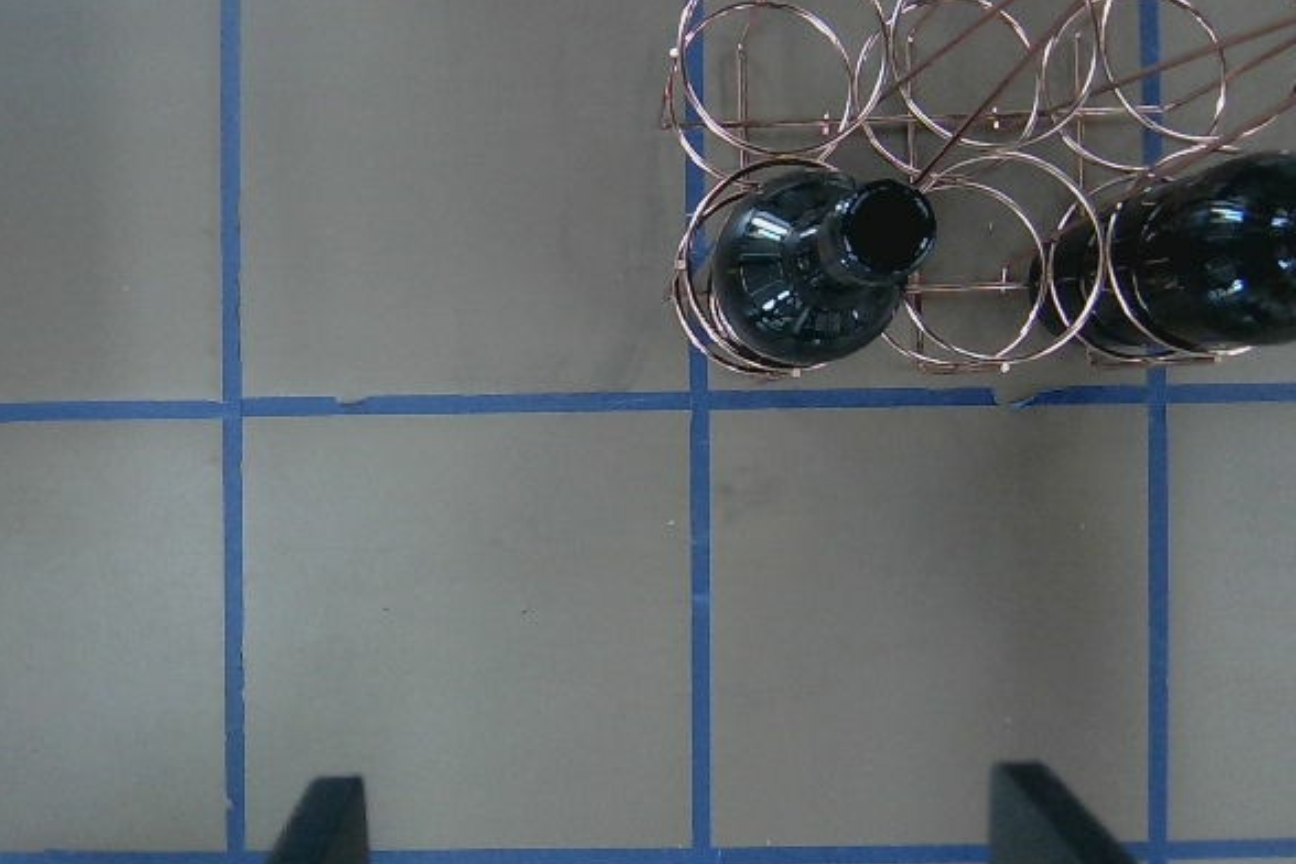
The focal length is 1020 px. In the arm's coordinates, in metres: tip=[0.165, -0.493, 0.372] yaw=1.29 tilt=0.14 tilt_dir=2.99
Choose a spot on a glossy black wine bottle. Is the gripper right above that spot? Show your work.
Glossy black wine bottle: pixel (818, 250)
Going straight down, the gripper lands at: (636, 559)
Gap right in the image ≈ 0.056 m
Gap up in the image ≈ 0.116 m
Image right, in the arm's axes = (cos(yaw), sin(yaw)) = (cos(1.29), sin(1.29)) = (0.277, 0.961)
Image up, in the arm's axes = (-sin(yaw), cos(yaw)) = (-0.961, 0.277)
Move = gap right × image right + gap up × image up = 0.056 × (0.277, 0.961) + 0.116 × (-0.961, 0.277) = (-0.096, 0.086) m
New position = tip + move = (0.165, -0.493) + (-0.096, 0.086) = (0.069, -0.407) m
Distance to move = √((-0.096)² + 0.086²) = 0.129 m
Lined up (within 0.02 m)? 0.129 ≥ 0.02, so no
